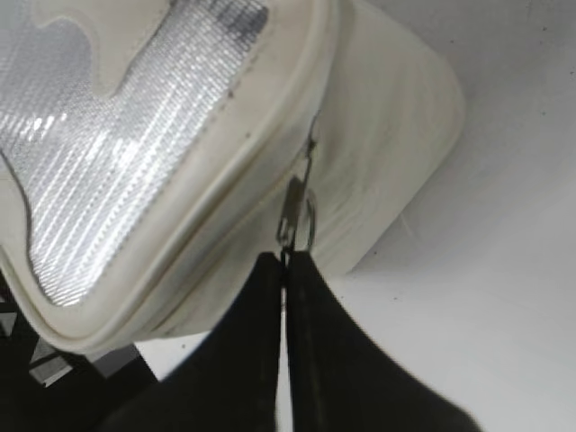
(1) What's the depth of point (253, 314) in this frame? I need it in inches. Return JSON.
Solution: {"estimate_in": 3.4}
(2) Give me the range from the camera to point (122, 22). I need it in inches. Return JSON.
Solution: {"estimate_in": 5.5}
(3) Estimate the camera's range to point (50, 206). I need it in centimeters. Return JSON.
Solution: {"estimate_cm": 15.2}
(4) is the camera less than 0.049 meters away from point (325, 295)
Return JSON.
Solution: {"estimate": false}
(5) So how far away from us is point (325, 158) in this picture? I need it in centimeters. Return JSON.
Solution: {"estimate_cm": 13.0}
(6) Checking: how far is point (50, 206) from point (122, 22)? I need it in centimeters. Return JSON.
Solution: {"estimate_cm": 6.6}
